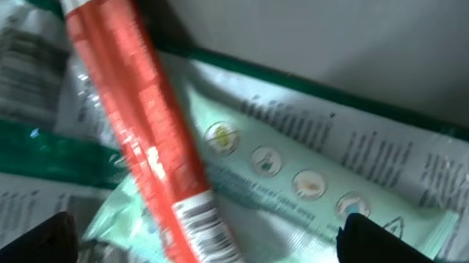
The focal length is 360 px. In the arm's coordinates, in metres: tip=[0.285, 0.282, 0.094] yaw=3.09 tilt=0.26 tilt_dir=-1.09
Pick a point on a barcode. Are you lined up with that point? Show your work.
Barcode: pixel (206, 231)
Going straight down, the gripper lands at: (217, 166)
Offset right in the picture ~ -0.002 m
Offset up in the picture ~ -0.020 m
Picture right, in the arm's axes = (cos(yaw), sin(yaw)) = (cos(3.09), sin(3.09)) = (-0.999, 0.052)
Picture up, in the arm's axes = (-sin(yaw), cos(yaw)) = (-0.052, -0.999)
Move = offset right * picture right + offset up * picture up = -0.002 * (-0.999, 0.052) + (-0.020) * (-0.052, -0.999) = (0.003, 0.020) m
New position = tip + move = (0.285, 0.282) + (0.003, 0.020) = (0.288, 0.302) m
Length of the move = sqrt(0.003**2 + 0.020**2) = 0.02022 m
Lined up (within 0.02 m)? 0.02022 >= 0.02, so no
